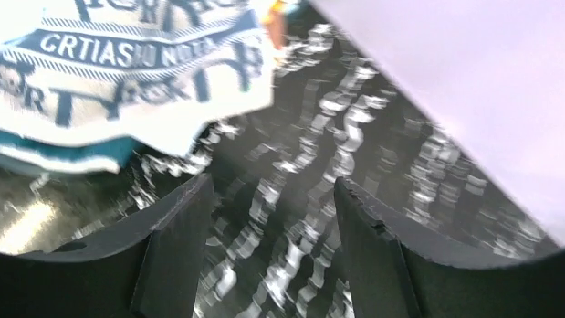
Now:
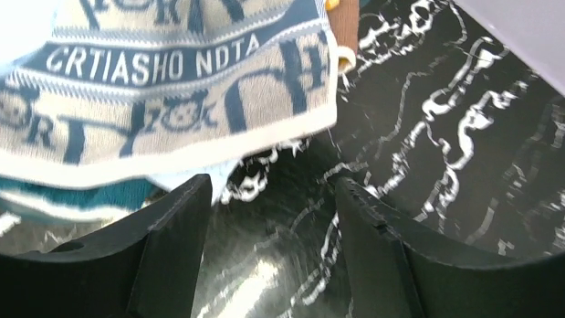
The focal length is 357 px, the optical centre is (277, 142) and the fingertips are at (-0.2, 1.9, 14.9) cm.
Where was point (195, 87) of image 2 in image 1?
[165, 73]
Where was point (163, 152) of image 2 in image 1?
[145, 117]
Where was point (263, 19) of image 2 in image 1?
[215, 27]
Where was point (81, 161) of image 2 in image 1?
[71, 124]
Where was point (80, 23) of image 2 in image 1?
[70, 16]
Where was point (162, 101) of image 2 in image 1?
[137, 83]
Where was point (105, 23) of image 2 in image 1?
[95, 17]
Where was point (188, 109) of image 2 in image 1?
[162, 88]
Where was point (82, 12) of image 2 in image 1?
[75, 7]
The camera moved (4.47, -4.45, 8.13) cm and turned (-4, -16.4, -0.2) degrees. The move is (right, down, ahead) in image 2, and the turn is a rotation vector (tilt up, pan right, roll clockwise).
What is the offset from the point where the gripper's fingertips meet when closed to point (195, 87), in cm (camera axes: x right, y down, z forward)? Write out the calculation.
Same point in image 1: (165, 73)
Lens distortion: small
With the camera's turn undone = (165, 73) rotated by (4, 16.4, 0.2) degrees = (270, 50)
Parallax in x = 270 - 195 = 75 px
Pixels from centre = 270 - 277 = -7 px
Depth = (focal length · move right - pixels from centre · move ahead) / parallax = (357 · 4.47 - (-7) · 8.13) / 75 = (1595.79 - (-56.91)) / 75 = 1652.7 / 75 = 22.0 cm
Right of the camera = (x - centre x) · depth / focal length = (195 - 277) · 22.0 / 357 = -5.1 cm
Down from the camera = (y - centre y) · depth / focal length = (87 - 142) · 22.0 / 357 = -3.4 cm
From the fingertips = (right, down, depth) - fingertips = (-5.1, -3.4, 22.0) - (-0.2, 1.9, 14.9) = (-4.9, -5.3, 7.1) cm
Between the fingers? no
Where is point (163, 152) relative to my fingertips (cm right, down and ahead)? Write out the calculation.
Same point in image 1: (145, 117)
Lens distortion: small
With the camera's turn undone = (145, 117) rotated by (4, 16.4, 0.2) degrees = (252, 94)
Parallax in x = 252 - 163 = 89 px
Pixels from centre = 252 - 277 = -25 px
Depth = (focal length · move right - pixels from centre · move ahead) / parallax = (357 · 4.47 - (-25) · 8.13) / 89 = (1595.79 - (-203.25)) / 89 = 1799.04 / 89 = 20.2 cm
Right of the camera = (x - centre x) · depth / focal length = (163 - 277) · 20.2 / 357 = -6.5 cm
Down from the camera = (y - centre y) · depth / focal length = (152 - 142) · 20.2 / 357 = 0.6 cm
From the fingertips = (right, down, depth) - fingertips = (-6.5, 0.6, 20.2) - (-0.2, 1.9, 14.9) = (-6.3, -1.3, 5.3) cm
Between the fingers? no
